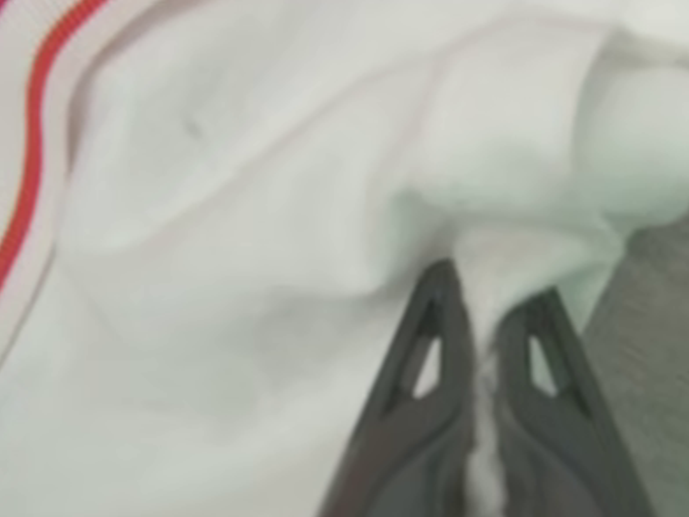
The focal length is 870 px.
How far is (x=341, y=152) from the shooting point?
4.52 inches

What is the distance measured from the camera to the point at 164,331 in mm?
126

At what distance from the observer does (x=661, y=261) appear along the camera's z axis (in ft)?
0.41

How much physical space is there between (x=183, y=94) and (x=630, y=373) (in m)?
0.08

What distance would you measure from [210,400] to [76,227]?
0.03 meters

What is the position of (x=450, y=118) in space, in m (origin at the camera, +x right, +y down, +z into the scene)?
(0.013, -0.018, 0.106)

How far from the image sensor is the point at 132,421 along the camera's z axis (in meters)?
0.13

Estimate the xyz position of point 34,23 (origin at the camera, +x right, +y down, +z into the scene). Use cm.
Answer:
(-4.3, -3.3, 12.8)

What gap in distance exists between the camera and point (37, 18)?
0.13 meters

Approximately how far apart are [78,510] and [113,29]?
72mm

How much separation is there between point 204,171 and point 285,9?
0.03 metres

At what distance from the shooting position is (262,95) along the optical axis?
124 millimetres

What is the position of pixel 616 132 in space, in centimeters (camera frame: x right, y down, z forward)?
(3.5, -1.6, 10.7)

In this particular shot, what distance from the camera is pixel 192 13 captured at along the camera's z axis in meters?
0.12

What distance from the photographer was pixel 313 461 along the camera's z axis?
0.13 meters

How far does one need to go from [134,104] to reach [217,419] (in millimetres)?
47

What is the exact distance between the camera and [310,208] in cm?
11.5
